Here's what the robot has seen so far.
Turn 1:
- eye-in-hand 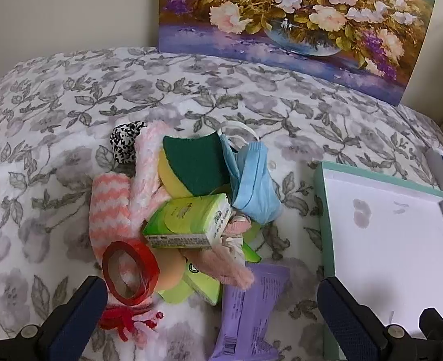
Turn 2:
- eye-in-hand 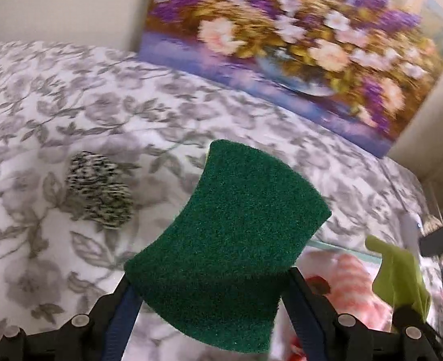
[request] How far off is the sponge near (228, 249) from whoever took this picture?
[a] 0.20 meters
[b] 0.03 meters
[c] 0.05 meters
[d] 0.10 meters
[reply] d
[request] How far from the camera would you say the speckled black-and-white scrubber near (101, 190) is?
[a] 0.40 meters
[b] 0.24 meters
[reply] b
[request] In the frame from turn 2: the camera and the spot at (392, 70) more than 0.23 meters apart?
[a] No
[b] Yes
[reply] b
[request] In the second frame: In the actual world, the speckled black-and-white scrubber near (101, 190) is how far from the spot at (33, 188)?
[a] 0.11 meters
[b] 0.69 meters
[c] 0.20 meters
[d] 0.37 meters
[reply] a
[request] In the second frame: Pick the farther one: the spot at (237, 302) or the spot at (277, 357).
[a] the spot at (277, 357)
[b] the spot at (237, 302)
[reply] a
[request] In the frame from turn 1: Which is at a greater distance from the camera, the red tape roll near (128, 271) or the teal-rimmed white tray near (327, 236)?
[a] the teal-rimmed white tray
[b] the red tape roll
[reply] a
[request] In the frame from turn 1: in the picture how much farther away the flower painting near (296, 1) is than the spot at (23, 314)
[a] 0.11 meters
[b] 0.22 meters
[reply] b
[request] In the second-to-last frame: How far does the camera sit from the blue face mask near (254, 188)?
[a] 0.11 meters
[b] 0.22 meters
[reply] b
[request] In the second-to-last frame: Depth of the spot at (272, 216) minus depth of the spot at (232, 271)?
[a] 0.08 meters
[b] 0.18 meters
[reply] a
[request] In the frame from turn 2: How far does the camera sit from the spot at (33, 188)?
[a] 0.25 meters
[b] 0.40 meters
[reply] a
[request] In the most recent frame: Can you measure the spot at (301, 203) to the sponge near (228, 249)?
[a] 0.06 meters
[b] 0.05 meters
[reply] b
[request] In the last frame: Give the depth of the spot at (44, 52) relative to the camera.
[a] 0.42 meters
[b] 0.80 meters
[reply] a
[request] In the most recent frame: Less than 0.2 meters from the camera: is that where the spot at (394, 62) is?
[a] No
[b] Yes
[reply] a
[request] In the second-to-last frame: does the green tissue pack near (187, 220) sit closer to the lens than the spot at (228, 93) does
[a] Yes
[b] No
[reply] a
